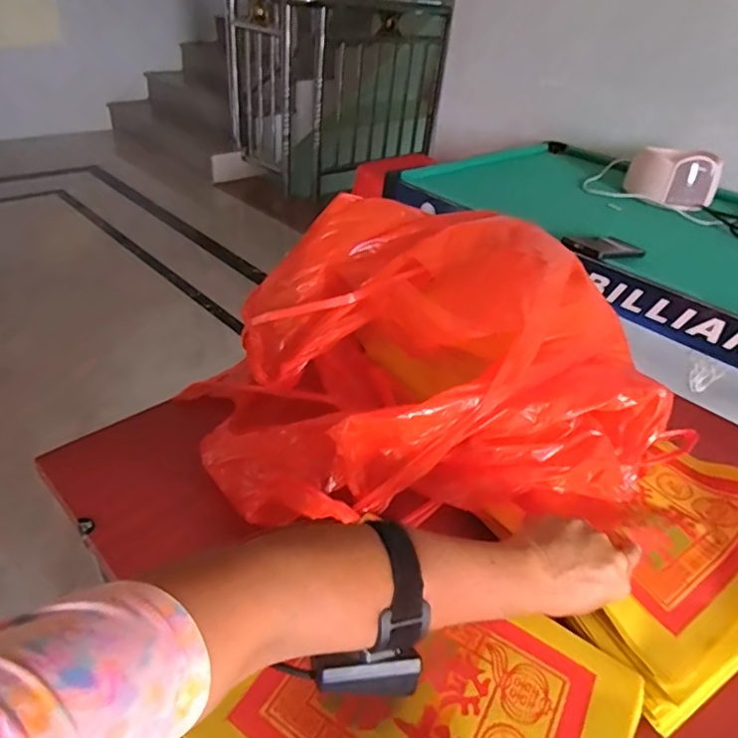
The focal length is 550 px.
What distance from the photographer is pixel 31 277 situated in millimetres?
1717

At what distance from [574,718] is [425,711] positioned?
0.356 feet

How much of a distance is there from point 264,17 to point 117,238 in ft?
3.697

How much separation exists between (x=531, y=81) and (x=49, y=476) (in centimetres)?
151.7

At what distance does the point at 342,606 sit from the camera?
0.306 meters

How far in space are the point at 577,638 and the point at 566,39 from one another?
1.486 meters

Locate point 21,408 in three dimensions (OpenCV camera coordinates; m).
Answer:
(-0.878, 0.099, 1.394)

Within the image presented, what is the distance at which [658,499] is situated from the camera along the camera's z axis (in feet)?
1.861

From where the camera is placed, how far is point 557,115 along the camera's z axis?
1532mm

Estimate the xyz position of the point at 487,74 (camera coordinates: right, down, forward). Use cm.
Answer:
(33.2, -82.4, 154.2)

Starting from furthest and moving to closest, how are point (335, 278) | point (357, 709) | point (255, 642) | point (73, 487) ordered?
point (335, 278) → point (73, 487) → point (357, 709) → point (255, 642)

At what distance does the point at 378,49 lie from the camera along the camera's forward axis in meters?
2.551

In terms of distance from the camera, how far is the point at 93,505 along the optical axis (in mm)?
545

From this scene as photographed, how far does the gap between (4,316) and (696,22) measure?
1956 millimetres

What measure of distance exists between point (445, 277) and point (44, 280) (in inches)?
60.41

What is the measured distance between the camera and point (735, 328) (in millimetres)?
741

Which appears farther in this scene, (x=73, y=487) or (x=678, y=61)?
(x=678, y=61)

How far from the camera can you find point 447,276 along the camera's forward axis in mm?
696

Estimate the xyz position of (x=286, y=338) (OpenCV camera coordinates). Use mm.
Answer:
(-94, -35, 634)

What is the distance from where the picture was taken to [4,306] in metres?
1.630

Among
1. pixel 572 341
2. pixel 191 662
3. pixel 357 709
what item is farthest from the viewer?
pixel 572 341

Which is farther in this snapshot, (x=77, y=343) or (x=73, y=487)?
(x=77, y=343)

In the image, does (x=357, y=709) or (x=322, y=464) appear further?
(x=322, y=464)
